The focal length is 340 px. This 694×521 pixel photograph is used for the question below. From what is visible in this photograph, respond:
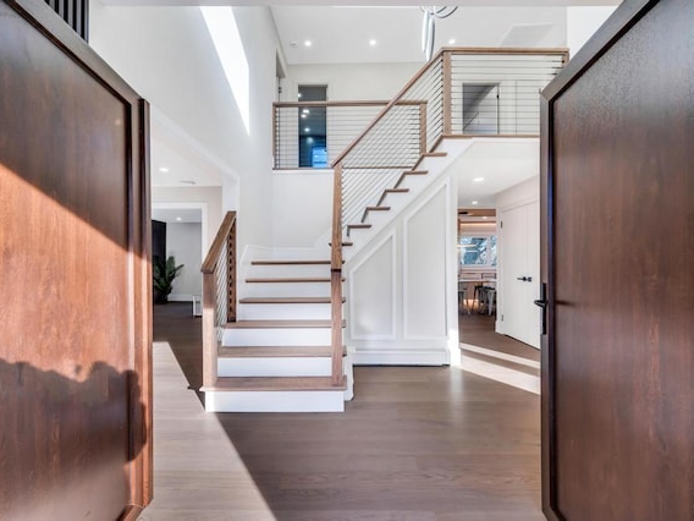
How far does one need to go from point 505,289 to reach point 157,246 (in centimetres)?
858

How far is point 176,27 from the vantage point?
226 centimetres

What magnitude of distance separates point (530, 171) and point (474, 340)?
94.3 inches

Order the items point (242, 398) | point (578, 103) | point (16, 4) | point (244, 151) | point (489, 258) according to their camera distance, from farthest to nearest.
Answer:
point (489, 258) → point (244, 151) → point (242, 398) → point (578, 103) → point (16, 4)

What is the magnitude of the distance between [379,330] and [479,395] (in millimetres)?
1243

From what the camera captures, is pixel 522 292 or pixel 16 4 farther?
pixel 522 292

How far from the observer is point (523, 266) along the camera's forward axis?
4881mm

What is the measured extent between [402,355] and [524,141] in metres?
2.77

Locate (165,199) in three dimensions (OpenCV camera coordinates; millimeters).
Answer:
(-2878, -958, 5334)

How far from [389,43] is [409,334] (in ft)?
17.8

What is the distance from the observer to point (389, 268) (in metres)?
3.89

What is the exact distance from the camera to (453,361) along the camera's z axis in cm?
379

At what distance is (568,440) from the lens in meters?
1.37

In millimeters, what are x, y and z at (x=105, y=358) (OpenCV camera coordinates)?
(-962, 391, 1334)

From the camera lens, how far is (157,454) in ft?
6.71

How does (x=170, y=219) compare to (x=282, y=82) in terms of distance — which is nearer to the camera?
(x=282, y=82)

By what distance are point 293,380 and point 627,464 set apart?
6.86 ft

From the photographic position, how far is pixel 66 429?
1114 mm

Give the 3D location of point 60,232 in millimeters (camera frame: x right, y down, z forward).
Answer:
(-940, -90, 1094)

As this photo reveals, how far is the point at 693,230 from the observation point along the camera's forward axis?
2.74ft

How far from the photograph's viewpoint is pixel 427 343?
384cm

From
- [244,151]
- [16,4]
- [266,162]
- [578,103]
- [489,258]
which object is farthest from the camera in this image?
[489,258]

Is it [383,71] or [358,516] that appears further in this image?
[383,71]
